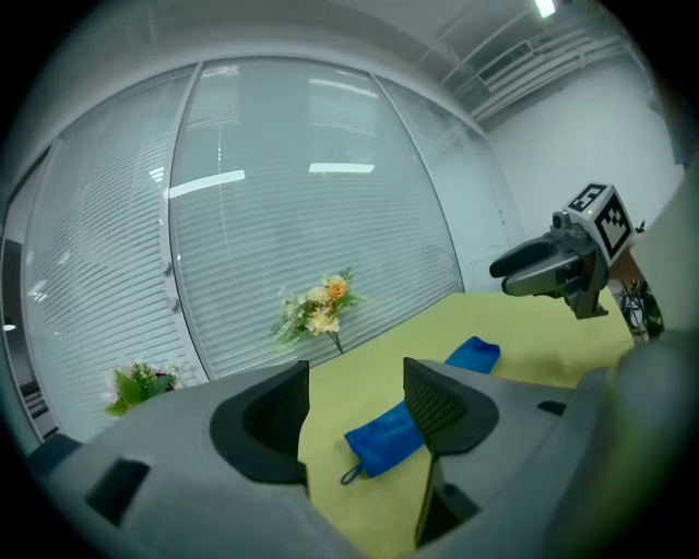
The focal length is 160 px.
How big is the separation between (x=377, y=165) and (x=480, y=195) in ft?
3.303

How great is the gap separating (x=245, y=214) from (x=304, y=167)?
0.250 meters

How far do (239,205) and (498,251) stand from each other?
162.7 centimetres

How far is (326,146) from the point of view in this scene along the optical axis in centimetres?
51.6

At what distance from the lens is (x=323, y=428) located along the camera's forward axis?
0.208 m

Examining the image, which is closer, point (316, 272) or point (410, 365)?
point (410, 365)

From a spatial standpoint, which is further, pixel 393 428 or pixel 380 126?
pixel 380 126

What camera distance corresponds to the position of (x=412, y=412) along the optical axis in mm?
76

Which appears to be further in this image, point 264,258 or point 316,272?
point 316,272

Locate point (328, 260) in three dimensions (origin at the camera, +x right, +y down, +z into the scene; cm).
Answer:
(-7.9, -5.7, 49.7)

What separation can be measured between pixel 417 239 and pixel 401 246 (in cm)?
10.2

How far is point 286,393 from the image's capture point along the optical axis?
0.062 meters

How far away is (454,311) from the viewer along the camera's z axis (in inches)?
19.82

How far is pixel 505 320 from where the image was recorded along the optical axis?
0.327 meters

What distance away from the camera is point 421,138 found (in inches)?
30.72

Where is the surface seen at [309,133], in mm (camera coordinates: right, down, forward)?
(-167, -547, 490)

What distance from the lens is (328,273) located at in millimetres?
494

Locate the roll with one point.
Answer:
[381,438]
